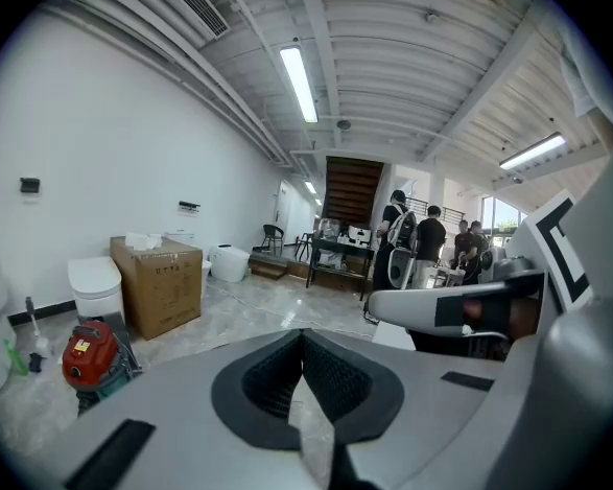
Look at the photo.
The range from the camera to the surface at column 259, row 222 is three hundred sixty-nine centimetres.
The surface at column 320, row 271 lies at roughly two hundred eighty-one centimetres from the camera.
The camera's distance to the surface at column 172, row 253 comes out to ninety-three centimetres.
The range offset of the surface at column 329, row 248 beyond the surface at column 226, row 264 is forty centimetres.
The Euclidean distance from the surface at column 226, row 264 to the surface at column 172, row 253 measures one hundred twenty-nine centimetres.
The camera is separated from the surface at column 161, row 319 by eighty-five centimetres.
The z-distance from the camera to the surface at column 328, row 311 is one hundred ninety-three centimetres.
